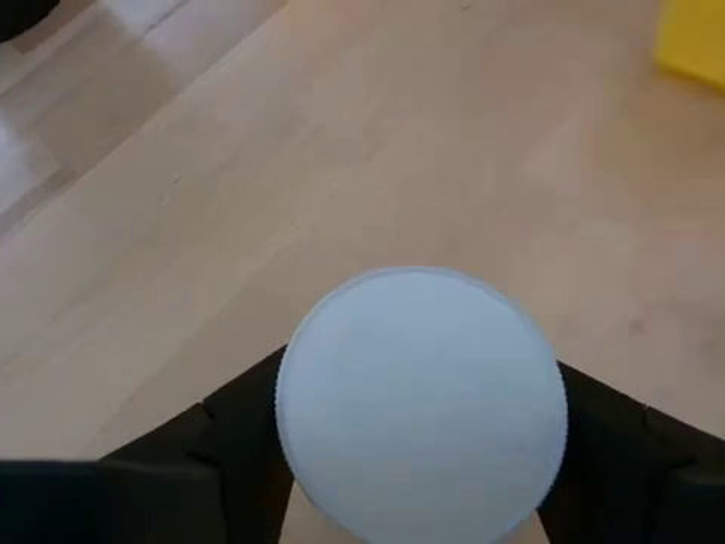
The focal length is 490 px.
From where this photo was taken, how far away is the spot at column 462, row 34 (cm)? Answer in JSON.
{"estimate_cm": 21.5}
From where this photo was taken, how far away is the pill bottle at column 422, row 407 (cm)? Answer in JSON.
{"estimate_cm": 7.0}
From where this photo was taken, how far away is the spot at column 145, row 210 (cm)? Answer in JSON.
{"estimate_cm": 18.8}
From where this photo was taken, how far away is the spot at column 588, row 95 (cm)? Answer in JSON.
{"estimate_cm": 19.4}
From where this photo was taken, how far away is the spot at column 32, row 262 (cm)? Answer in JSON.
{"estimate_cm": 18.2}
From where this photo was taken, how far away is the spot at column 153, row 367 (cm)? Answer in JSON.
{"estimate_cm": 15.9}
